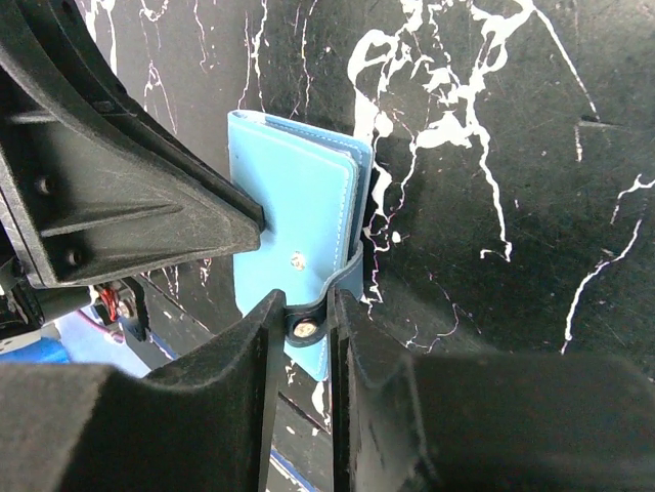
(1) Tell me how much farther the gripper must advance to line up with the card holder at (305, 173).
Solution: 36 mm
